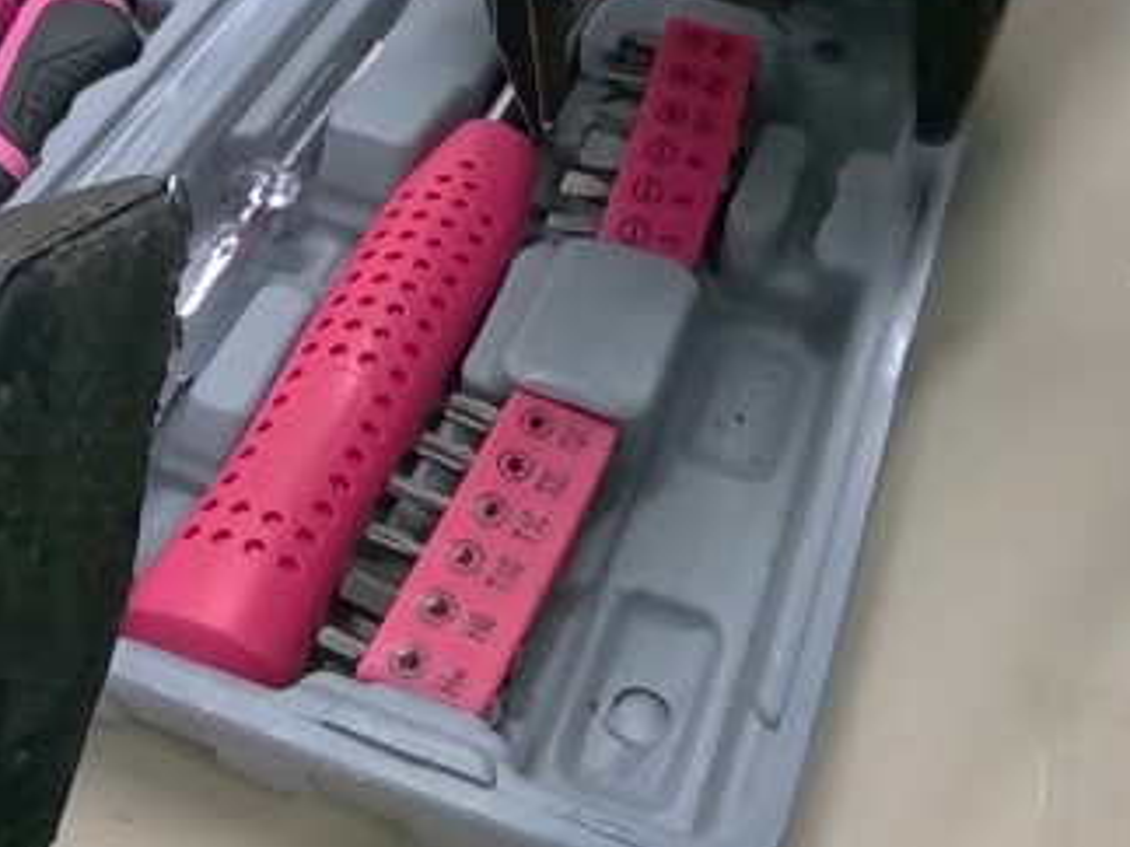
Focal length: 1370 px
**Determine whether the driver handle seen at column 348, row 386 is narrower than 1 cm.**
no

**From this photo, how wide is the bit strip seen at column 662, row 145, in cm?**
2

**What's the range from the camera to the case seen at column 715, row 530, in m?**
0.19

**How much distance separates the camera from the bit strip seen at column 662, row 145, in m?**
0.22

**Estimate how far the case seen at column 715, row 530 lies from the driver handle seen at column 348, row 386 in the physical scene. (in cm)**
5

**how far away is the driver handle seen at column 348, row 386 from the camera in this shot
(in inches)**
7

